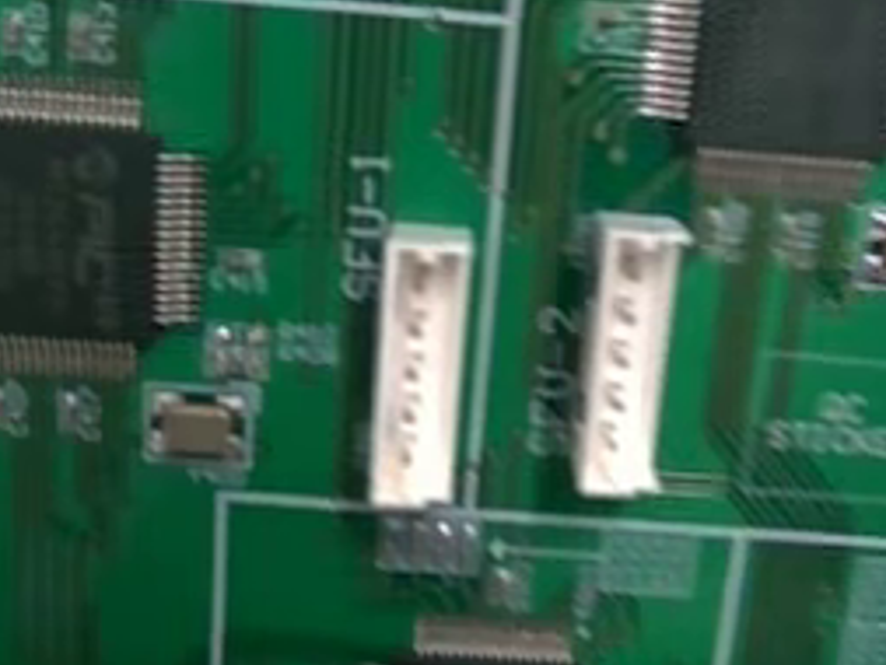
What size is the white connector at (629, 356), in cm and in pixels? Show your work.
Physical span ≈ 1.3 cm
Edges: (615, 495), (643, 220)
Span in the image = √((643 − 615)² + (495 − 220)²) = 276 px
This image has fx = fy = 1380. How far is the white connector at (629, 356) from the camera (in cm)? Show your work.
Depth = focal length × physical span ÷ span in the image = 1380 × 1.3 ÷ 276 = 6.5 cm
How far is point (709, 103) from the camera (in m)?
0.063
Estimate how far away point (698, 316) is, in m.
0.066
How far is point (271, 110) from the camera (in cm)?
6.3
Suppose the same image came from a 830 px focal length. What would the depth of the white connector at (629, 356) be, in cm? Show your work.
Depth = focal length × physical span ÷ span in the image = 830 × 1.3 ÷ 276 = 3.9 cm
